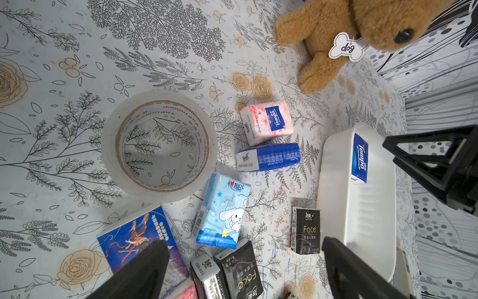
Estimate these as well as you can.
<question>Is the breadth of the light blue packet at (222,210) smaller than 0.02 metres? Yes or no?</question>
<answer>no</answer>
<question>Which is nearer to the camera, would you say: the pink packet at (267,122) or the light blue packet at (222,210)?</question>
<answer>the light blue packet</answer>
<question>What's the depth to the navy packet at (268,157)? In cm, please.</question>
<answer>20.5 centimetres</answer>
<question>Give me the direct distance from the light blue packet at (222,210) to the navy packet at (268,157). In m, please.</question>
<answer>0.079 metres</answer>
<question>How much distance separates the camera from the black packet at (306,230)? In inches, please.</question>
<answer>10.1 inches</answer>
